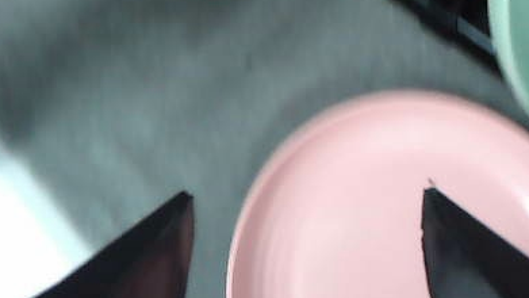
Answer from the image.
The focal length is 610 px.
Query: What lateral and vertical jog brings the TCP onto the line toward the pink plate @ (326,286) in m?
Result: 0.011 m to the right, 0.172 m down
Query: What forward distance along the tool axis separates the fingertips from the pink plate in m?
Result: About 0.175 m
